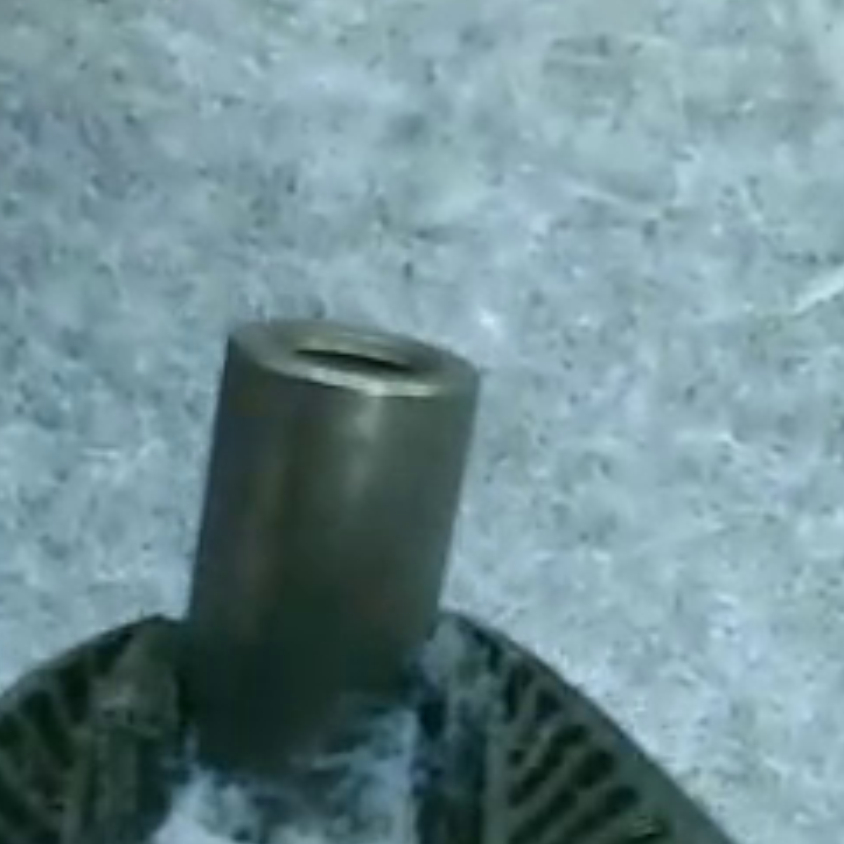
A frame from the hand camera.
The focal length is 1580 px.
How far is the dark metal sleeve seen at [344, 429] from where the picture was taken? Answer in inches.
4.0 inches
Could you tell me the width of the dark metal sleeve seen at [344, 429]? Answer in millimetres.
17 millimetres
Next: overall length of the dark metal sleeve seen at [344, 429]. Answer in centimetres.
3.0 centimetres
